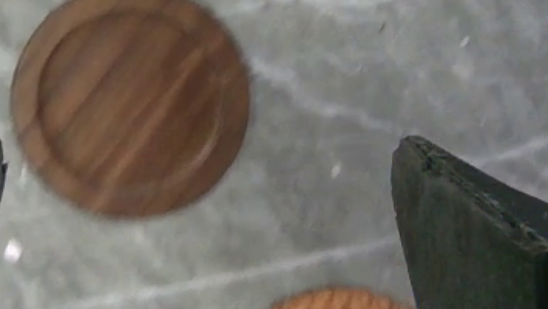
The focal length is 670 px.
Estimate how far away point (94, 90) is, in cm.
25.2
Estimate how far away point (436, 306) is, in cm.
11.8
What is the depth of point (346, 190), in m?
0.273
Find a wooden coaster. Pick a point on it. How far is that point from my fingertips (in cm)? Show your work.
Where the fingertips would meet: pixel (196, 149), depth ~ 14.9 cm
Wooden coaster: pixel (130, 91), depth ~ 25.4 cm
Ahead = object depth - fingertip depth = 25.4 - 14.9 = 10.5 cm
Right of the fingertips ~ -2.9 cm
Down from the fingertips ~ -0.9 cm
Straight-line distance = sqrt(ahead**2 + right**2 + down**2) = sqrt(10.5**2 + (-2.9)**2 + (-0.9)**2) = 10.9 cm
